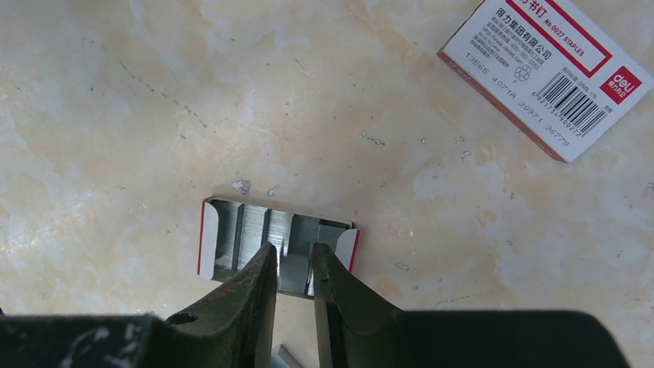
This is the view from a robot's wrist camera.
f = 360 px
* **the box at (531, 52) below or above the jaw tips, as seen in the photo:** above
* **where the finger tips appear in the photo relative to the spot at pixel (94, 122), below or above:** below
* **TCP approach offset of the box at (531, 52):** 4.5 cm
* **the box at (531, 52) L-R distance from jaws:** 8.8 cm to the right
